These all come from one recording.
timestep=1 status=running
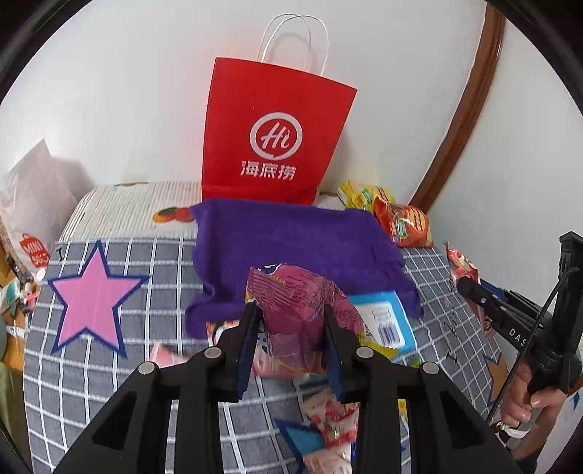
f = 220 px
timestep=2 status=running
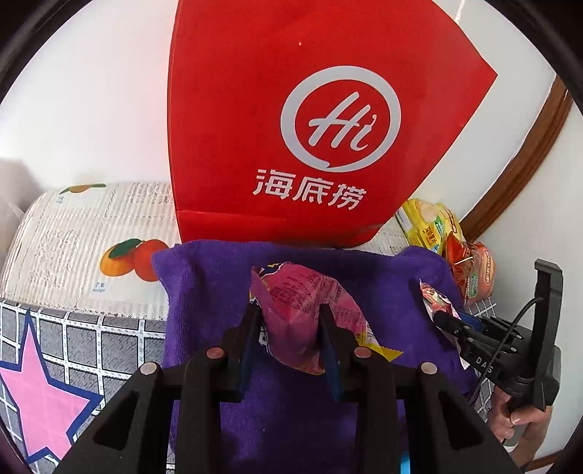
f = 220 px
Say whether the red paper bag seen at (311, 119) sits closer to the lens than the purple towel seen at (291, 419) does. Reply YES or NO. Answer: YES
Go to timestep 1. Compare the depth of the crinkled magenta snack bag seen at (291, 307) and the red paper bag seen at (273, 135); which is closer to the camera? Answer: Should be the crinkled magenta snack bag.
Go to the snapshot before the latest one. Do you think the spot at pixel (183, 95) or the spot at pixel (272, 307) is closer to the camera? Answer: The closer one is the spot at pixel (272, 307).
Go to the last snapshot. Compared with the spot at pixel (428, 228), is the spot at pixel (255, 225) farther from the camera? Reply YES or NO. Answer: NO
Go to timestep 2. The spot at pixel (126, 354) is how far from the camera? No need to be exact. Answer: The depth is 14 centimeters.
